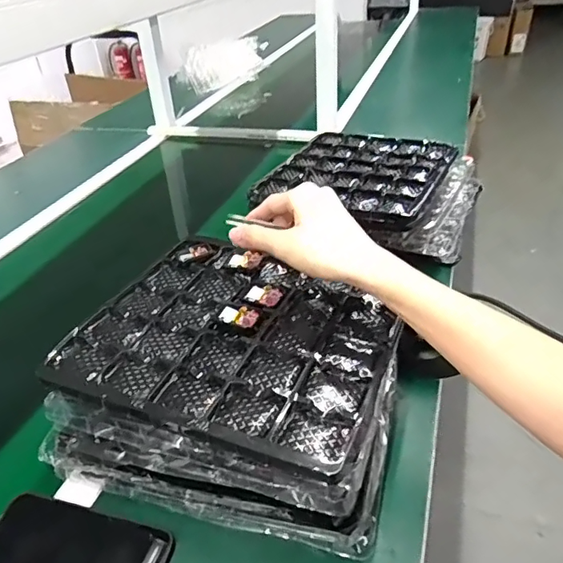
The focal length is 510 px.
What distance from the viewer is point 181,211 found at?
149.8 cm

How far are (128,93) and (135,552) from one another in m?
2.124

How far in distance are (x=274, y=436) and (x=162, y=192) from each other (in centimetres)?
118.8

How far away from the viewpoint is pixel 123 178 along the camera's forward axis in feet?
4.571

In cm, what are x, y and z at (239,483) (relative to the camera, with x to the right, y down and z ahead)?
(-3.5, 16.5, 40.7)

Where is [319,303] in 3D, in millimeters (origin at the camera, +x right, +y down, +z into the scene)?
(39, 24, 525)

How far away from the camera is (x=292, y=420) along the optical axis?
398 millimetres

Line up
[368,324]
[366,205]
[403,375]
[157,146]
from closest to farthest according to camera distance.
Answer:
1. [368,324]
2. [403,375]
3. [366,205]
4. [157,146]

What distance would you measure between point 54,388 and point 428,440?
0.371 m

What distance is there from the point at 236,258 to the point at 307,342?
0.160m

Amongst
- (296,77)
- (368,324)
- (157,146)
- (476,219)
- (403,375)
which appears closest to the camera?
(368,324)

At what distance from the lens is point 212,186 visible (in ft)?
4.679

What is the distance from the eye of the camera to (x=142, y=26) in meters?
1.232

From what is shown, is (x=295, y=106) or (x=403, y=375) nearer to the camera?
(x=403, y=375)

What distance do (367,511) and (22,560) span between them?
28.3 cm

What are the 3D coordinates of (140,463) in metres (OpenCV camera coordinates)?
(-0.124, 0.160, 0.436)

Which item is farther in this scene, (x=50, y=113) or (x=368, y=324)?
(x=50, y=113)

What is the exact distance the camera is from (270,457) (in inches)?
14.31

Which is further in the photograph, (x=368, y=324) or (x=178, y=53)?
(x=178, y=53)

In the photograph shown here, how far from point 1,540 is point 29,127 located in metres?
2.057

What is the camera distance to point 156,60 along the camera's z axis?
1.278 m

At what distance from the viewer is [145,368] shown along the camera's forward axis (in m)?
0.451

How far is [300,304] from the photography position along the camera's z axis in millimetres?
516
